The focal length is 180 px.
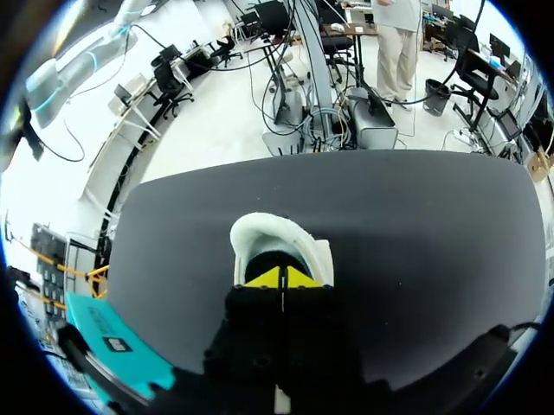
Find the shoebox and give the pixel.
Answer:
(108,328)

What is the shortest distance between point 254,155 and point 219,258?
4.056ft

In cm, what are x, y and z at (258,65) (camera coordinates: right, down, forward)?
(-37.7, -233.5, 240.8)

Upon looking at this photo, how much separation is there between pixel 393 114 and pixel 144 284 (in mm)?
1784

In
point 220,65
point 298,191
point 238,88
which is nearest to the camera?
point 298,191

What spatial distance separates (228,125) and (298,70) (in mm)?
1254

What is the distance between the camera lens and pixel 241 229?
5.25 inches

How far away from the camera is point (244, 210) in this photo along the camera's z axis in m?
0.274

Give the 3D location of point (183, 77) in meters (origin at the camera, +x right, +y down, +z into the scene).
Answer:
(-1.916, -2.504, 2.581)

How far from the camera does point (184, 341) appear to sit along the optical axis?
0.204m

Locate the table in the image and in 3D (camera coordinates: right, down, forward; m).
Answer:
(415, 242), at (0.171, 0.049, 0.180)

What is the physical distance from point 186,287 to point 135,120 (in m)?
3.244

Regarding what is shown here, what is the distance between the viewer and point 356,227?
214mm

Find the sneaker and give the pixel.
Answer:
[260, 233]

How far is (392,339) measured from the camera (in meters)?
0.138

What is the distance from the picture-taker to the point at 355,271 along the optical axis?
19.1cm

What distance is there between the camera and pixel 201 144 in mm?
1718

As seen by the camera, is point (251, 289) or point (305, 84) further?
point (305, 84)

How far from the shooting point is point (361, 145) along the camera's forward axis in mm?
911

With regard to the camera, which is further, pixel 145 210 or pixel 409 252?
pixel 145 210
